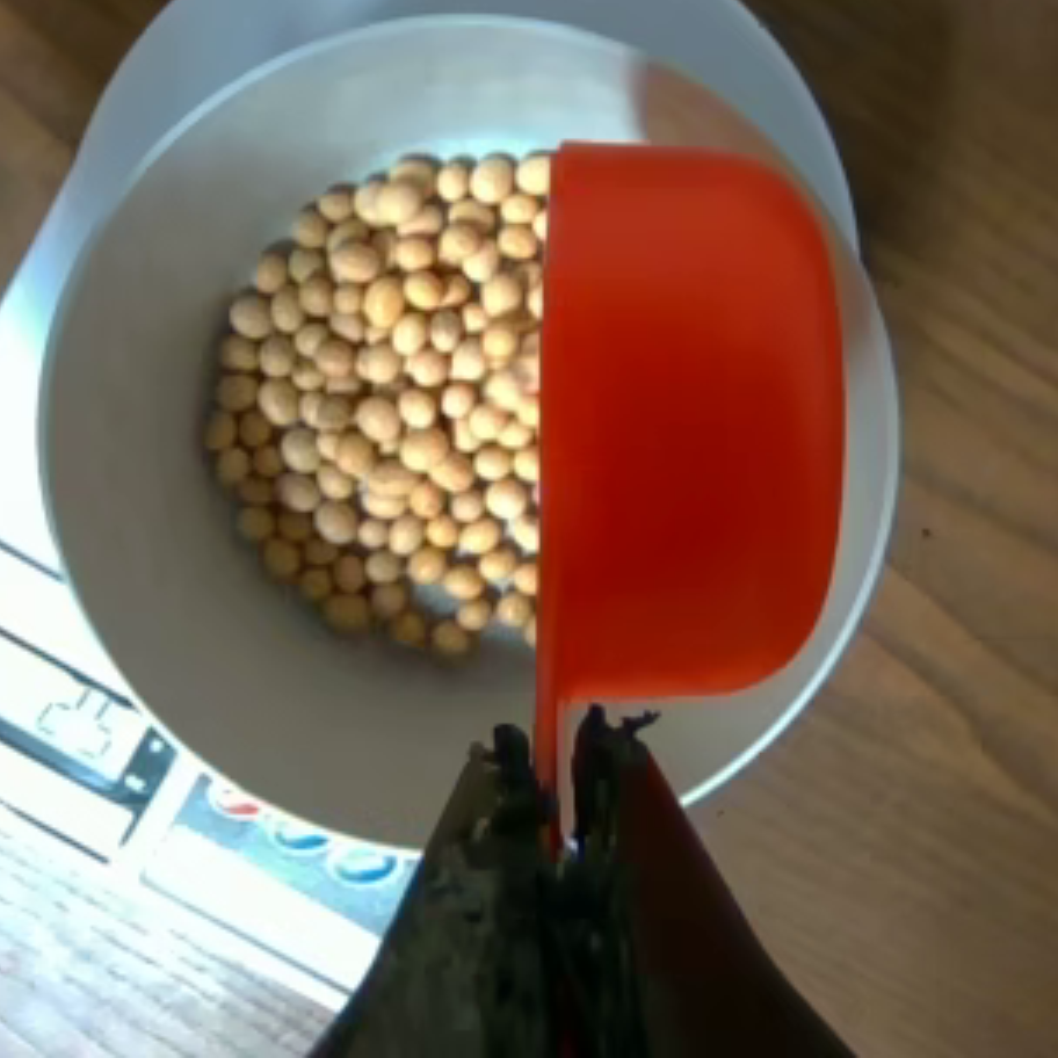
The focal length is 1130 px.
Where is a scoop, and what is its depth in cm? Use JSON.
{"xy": [694, 356], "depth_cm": 10.6}
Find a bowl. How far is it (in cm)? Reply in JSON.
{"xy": [332, 722], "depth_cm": 18.3}
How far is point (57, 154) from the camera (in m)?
0.231
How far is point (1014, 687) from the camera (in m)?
0.252
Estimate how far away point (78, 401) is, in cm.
16.1
